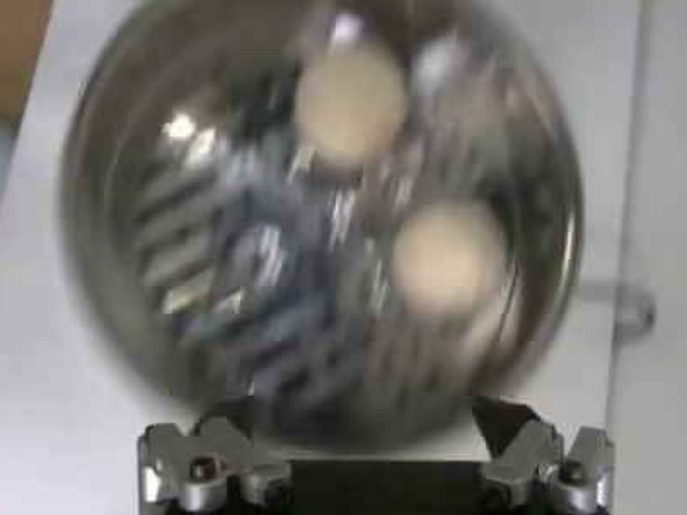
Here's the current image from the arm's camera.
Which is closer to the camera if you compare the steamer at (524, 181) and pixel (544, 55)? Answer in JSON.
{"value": "steamer at (524, 181)"}
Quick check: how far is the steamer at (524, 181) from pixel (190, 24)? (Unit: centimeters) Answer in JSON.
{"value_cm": 23.1}
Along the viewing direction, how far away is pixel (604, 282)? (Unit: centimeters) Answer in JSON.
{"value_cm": 56.4}
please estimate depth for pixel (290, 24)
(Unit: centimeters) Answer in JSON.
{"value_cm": 36.6}
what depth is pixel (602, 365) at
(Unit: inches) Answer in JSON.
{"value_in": 21.7}
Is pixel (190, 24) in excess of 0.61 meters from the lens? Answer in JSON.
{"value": false}
